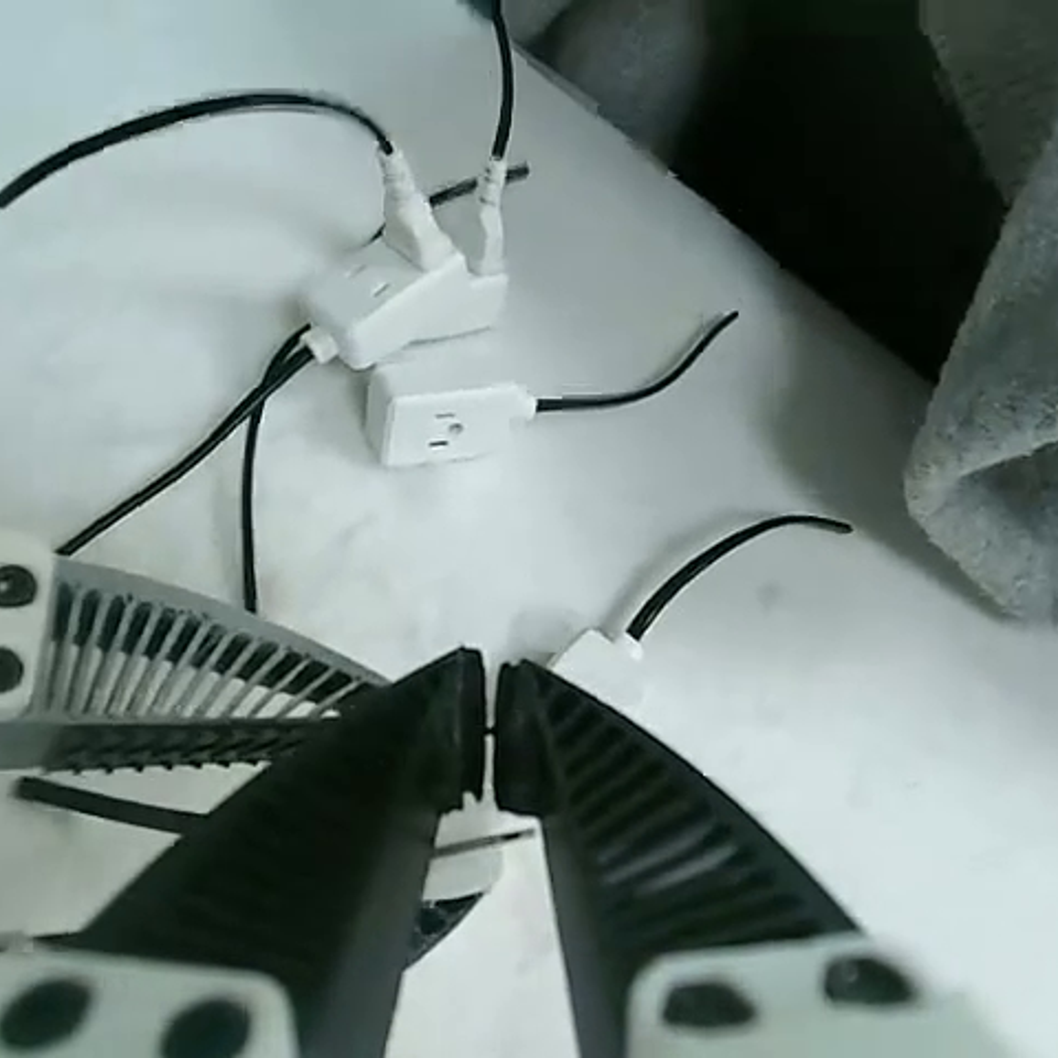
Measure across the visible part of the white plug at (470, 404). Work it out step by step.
Real size ≈ 5.3 cm
Edges: (367, 416), (529, 398)
Apparent size = √((529 - 367)² + (416 - 398)²) = 163 px
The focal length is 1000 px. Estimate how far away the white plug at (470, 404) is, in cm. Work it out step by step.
Depth = focal length × real size / apparent size = 1000 × 5.3 / 163 = 32.5 cm
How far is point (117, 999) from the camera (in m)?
0.074
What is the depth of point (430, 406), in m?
0.315
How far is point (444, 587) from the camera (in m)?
0.312
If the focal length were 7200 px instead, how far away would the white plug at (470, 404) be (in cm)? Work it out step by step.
Depth = focal length × real size / apparent size = 7200 × 5.3 / 163 = 234.1 cm
